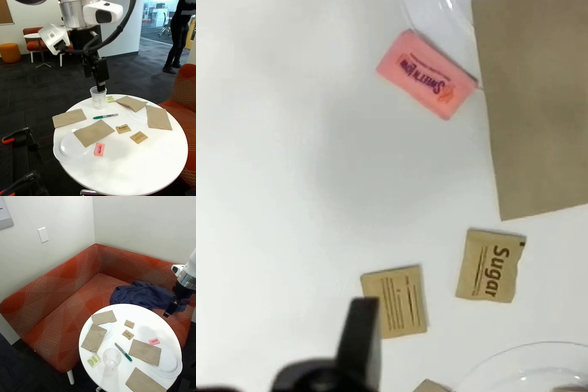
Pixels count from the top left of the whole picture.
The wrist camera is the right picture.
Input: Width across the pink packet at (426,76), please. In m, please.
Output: Approximately 0.035 m.
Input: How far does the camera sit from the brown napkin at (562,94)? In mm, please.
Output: Approximately 431 mm.
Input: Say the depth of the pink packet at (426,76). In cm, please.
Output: Approximately 42.1 cm.
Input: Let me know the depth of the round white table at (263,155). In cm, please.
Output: Approximately 44.1 cm.
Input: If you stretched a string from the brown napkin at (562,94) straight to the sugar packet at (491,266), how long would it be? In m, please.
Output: Approximately 0.141 m.
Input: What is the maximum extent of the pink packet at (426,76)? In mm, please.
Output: Approximately 62 mm.
